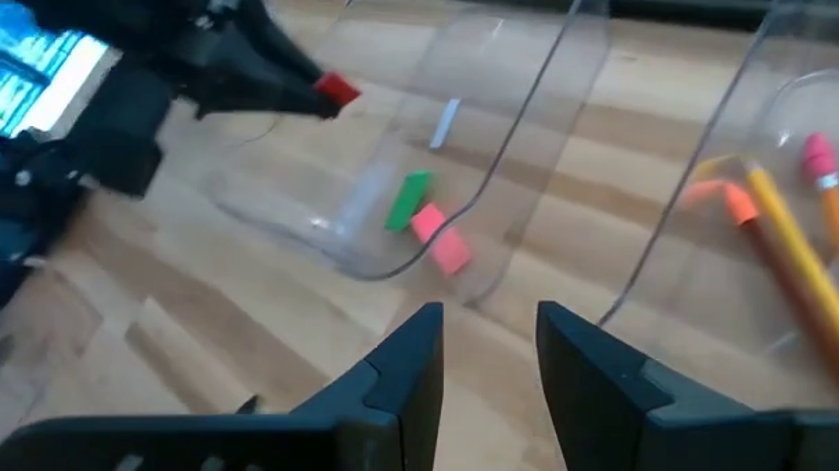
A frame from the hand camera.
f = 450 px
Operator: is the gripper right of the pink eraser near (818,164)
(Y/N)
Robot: N
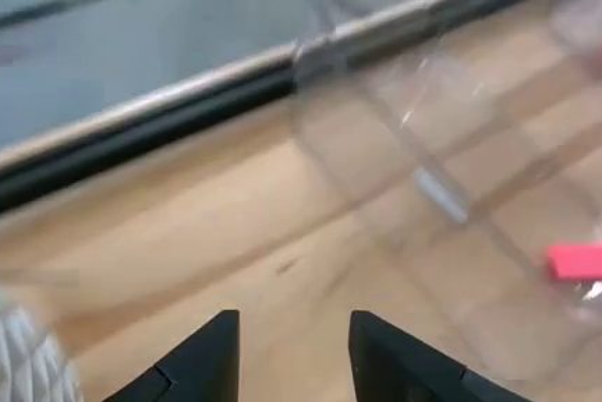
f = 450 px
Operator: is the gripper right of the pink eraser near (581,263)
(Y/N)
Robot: N
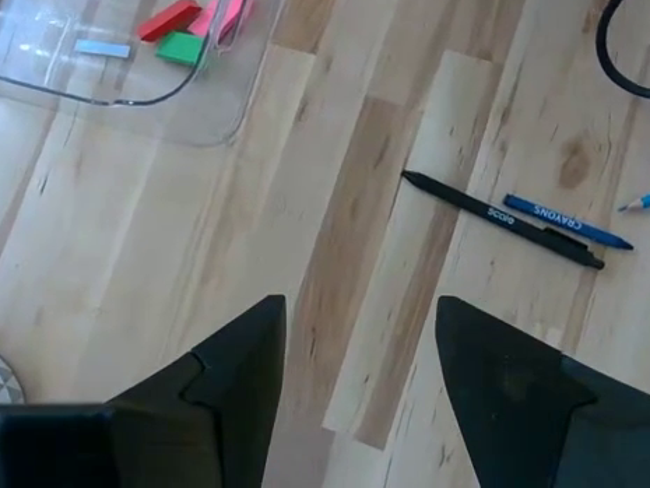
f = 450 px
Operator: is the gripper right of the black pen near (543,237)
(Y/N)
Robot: N
